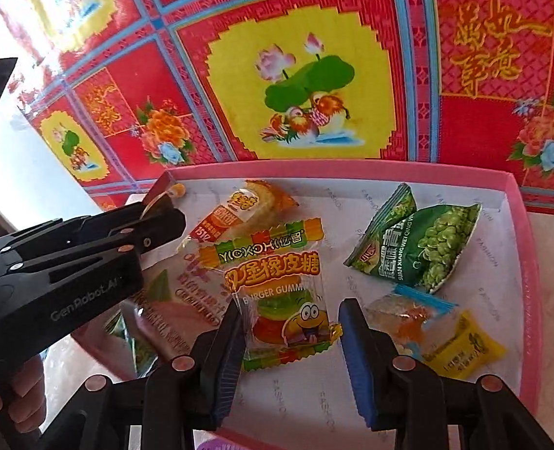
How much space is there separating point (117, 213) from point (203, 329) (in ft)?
0.333

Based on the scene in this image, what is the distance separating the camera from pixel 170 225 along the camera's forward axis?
17.5cm

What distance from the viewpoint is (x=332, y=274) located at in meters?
0.179

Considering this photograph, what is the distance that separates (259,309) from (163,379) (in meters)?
0.050

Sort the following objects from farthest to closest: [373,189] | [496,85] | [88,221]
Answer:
[373,189]
[88,221]
[496,85]

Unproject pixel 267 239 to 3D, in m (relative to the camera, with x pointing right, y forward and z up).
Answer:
(-0.004, 0.125, -0.006)

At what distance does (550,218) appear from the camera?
0.146m

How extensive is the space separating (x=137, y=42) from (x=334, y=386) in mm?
248

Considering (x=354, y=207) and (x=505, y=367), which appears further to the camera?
(x=354, y=207)

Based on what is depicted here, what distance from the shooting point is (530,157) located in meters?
0.132

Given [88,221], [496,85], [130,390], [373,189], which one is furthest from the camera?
[373,189]

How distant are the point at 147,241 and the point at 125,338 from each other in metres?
0.077

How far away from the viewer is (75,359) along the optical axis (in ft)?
0.652

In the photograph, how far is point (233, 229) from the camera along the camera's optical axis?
199 millimetres

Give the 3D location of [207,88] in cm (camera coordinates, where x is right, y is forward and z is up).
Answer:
(-4.8, 18.4, 9.2)

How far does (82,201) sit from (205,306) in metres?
0.414

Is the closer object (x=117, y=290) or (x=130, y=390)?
(x=130, y=390)

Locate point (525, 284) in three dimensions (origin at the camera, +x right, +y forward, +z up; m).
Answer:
(0.127, 0.112, -0.030)

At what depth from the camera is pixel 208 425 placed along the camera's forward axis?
0.062m

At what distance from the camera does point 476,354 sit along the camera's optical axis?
0.347 ft

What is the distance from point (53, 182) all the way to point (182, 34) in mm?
428

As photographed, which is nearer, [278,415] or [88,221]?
[278,415]

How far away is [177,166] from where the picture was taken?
265mm
